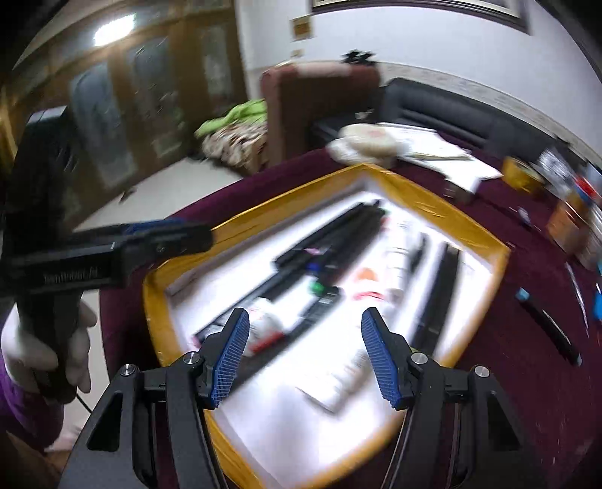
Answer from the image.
From the camera, how far is the surface at (463, 110) in cm? Return JSON. -> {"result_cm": 91.2}
How far back from the lens is the surface at (364, 407) in cm? Return JSON. -> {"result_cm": 13.4}
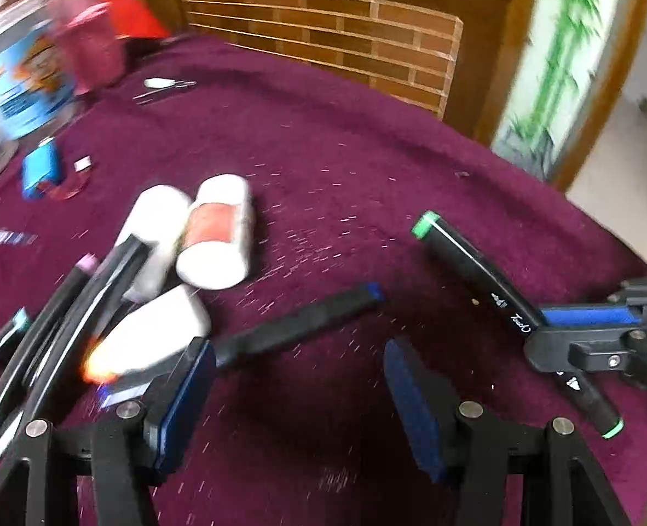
From the camera, how far is the surface at (177, 445) in cm? Return JSON. -> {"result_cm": 7.1}
How far back from the lens is the surface at (307, 50) in cm? Return JSON. -> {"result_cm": 80.1}
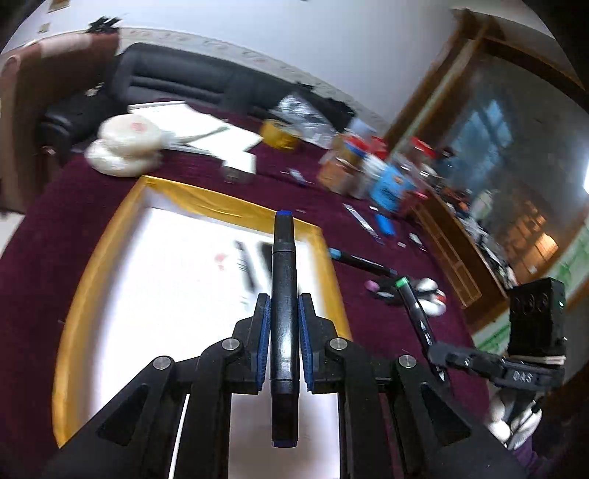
From the camera, how far is the surface at (195, 331) in cm? Return JSON. -> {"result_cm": 17.5}
How far back from the lens is the surface at (430, 218) in cm? Return JSON. -> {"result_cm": 108.2}
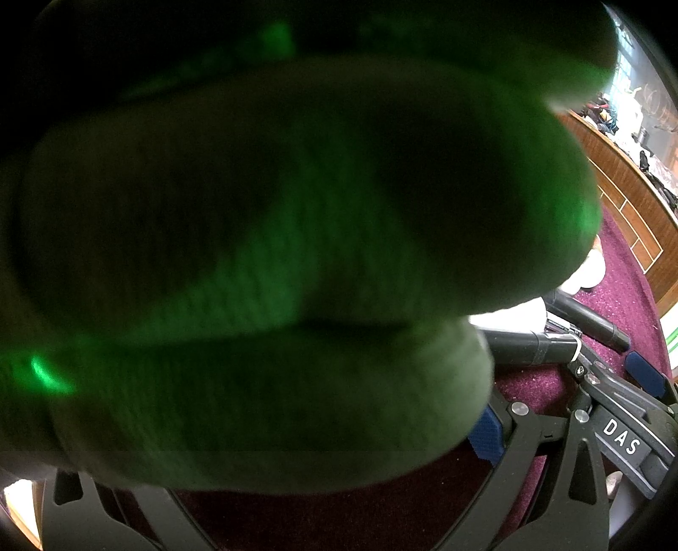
From the camera, how far is the surface at (440, 490) in cm? Return JSON. -> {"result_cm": 7.6}
